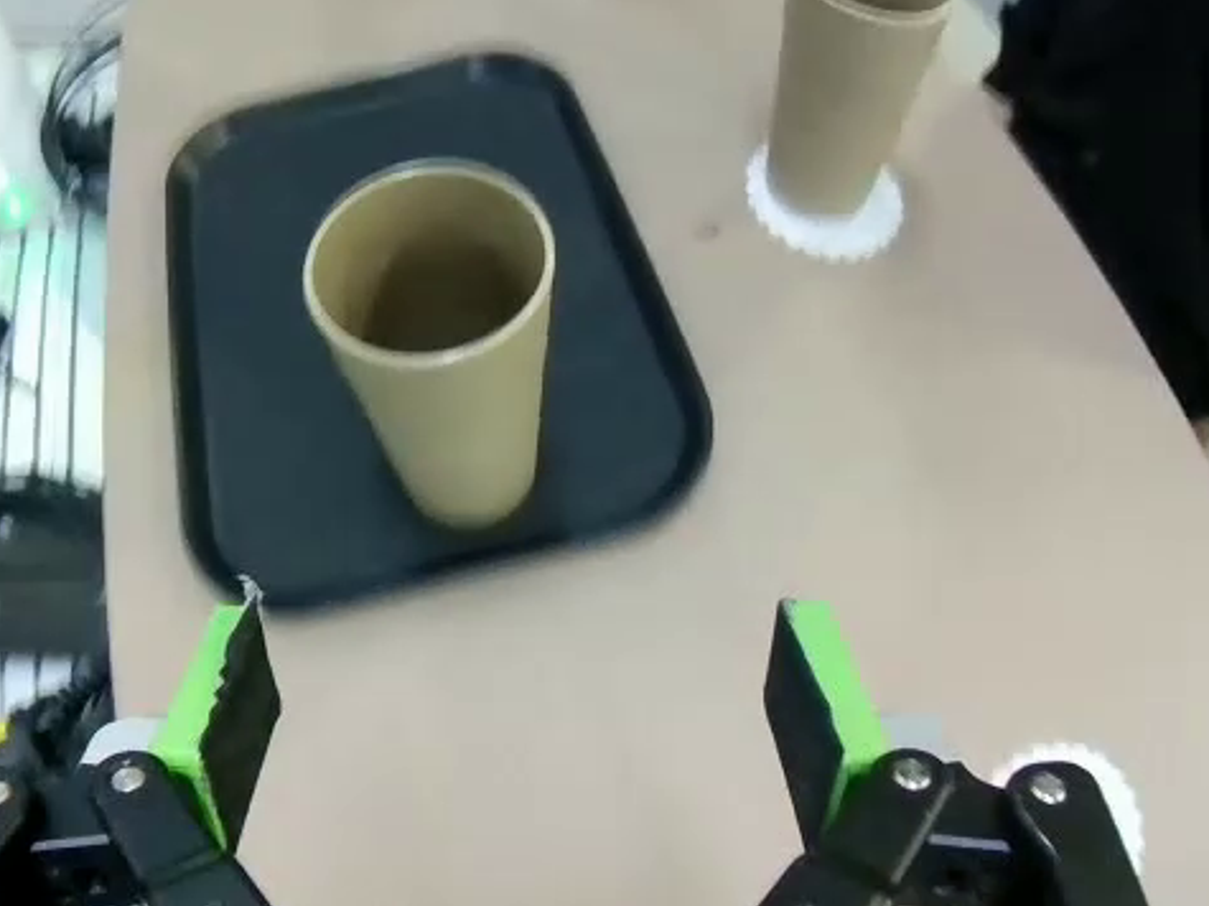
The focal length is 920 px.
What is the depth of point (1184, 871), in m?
0.299
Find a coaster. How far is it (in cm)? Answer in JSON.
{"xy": [841, 240], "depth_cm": 50.8}
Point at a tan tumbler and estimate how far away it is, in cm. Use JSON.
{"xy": [428, 273], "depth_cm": 37.4}
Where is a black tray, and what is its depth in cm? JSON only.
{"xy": [293, 500], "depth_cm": 44.4}
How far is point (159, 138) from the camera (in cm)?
59.4
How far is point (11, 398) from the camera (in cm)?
66.5
